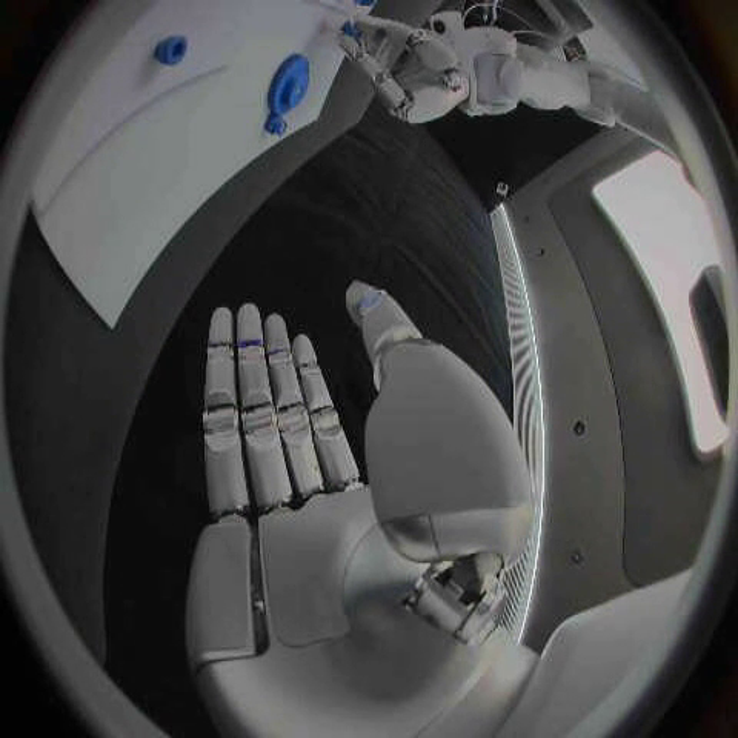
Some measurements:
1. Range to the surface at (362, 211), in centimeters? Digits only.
89.4
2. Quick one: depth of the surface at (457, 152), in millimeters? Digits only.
1964
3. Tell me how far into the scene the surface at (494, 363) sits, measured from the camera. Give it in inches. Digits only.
51.3
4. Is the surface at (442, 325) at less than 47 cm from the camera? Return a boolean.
false
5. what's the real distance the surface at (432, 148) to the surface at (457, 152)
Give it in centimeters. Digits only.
56.1
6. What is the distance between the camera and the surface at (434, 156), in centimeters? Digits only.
167.9
